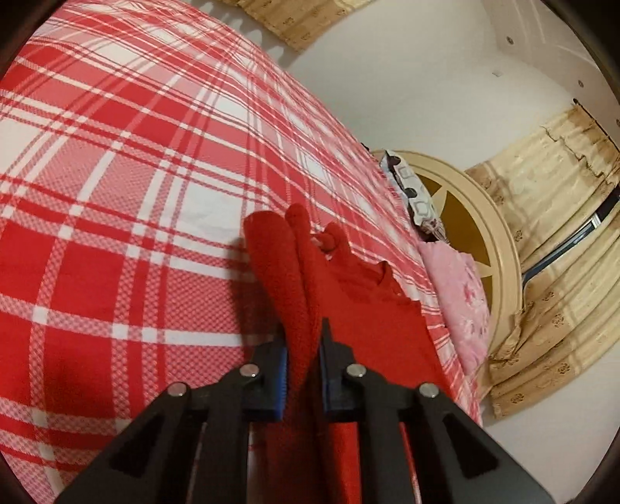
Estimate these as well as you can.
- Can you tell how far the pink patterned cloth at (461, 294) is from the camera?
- Roughly 77.9 centimeters.
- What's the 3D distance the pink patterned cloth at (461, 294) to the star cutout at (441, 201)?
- Roughly 79.3 centimeters in a straight line.
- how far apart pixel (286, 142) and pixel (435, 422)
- Straight line: 34.6 centimeters.
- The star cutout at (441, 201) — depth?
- Around 130.6 centimeters.
